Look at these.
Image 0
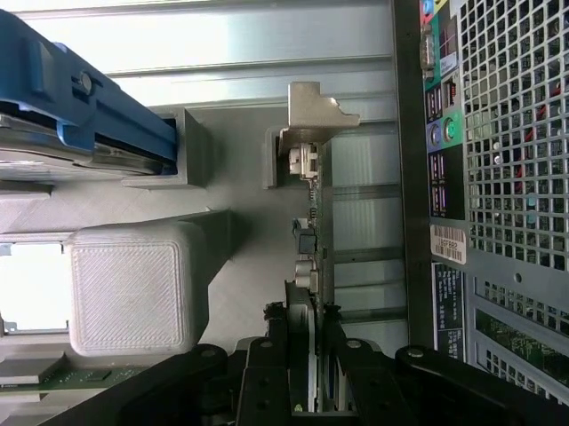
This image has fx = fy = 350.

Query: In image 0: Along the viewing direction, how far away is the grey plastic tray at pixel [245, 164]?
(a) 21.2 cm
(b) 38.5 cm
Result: (a) 21.2 cm
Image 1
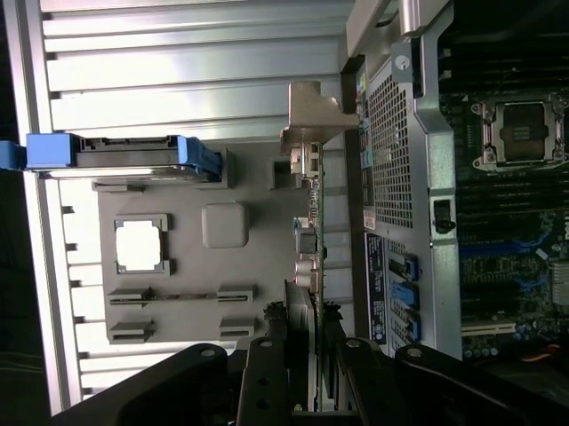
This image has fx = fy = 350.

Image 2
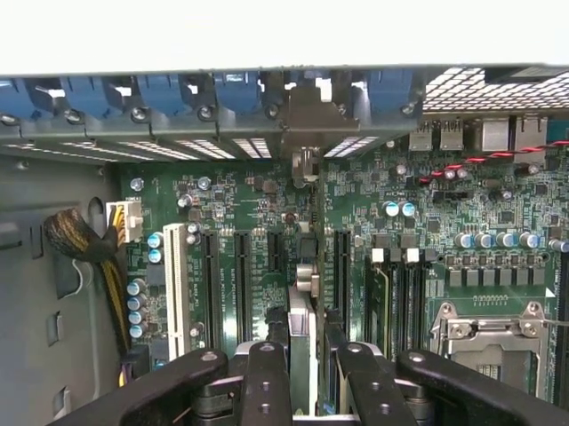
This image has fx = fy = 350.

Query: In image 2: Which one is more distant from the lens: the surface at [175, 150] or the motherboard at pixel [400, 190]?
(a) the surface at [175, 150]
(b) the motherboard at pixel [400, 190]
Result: (b) the motherboard at pixel [400, 190]
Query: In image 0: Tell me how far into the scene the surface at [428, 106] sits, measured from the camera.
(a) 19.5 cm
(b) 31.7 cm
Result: (a) 19.5 cm
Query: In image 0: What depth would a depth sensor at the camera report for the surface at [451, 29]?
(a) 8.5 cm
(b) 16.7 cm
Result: (b) 16.7 cm
